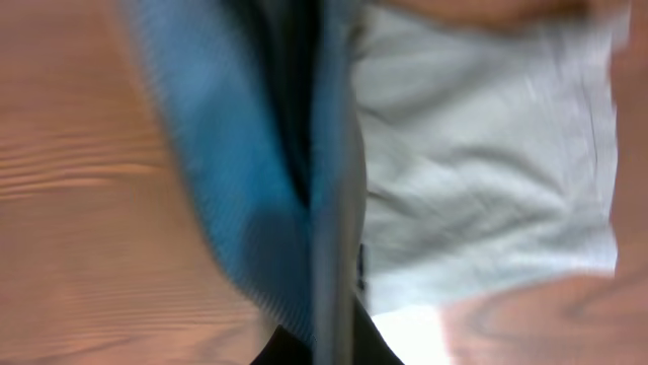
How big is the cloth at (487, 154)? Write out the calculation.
Real size ≈ 24.6 cm
Edge pixels: (483, 292), (491, 35)
Size in pixels = sqrt((491 - 483)^2 + (292 - 35)^2) = 257 px
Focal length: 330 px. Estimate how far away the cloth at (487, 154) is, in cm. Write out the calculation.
Distance = focal length * real size / size in pixels = 330 * 24.6 / 257 = 31.6 cm
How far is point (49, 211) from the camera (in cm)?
35.2
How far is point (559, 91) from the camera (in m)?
0.289
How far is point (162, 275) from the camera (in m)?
0.358
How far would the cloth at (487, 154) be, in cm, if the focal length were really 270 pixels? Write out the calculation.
Distance = focal length * real size / size in pixels = 270 * 24.6 / 257 = 25.8 cm
